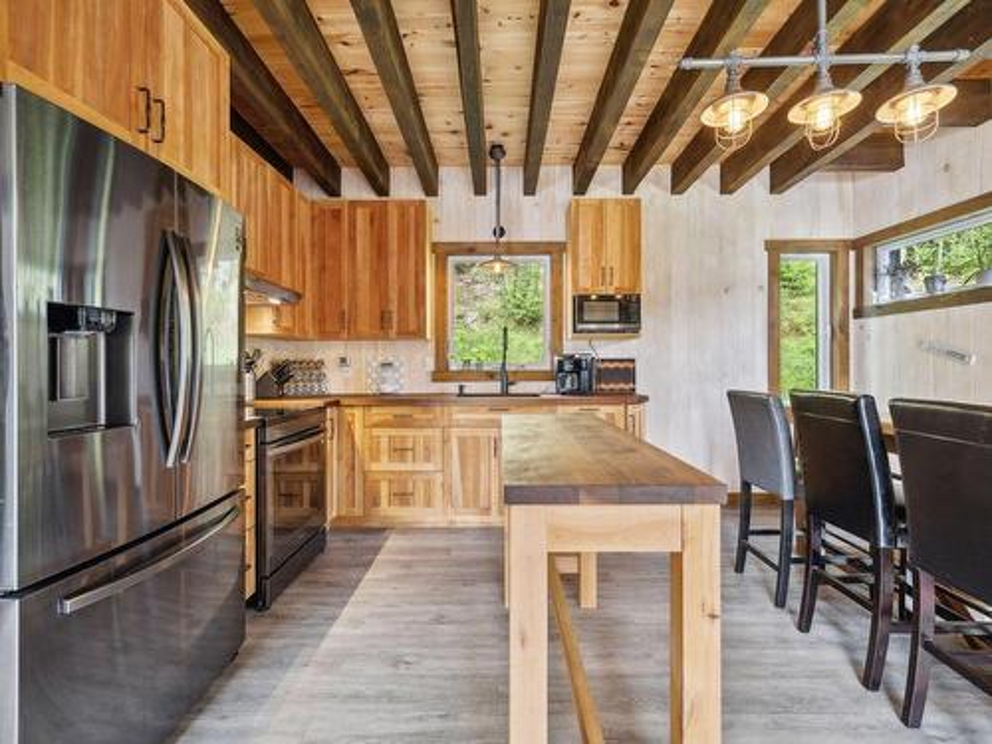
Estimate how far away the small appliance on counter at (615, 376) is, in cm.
407.4
